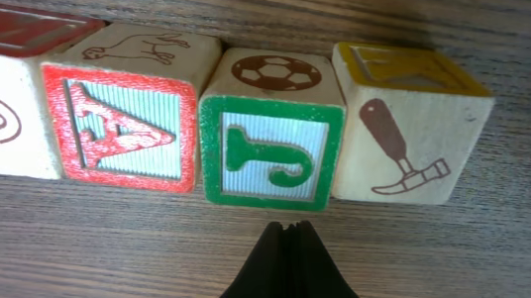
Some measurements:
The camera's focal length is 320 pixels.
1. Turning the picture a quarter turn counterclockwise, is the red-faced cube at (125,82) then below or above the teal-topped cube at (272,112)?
below
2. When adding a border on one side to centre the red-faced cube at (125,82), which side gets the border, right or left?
left
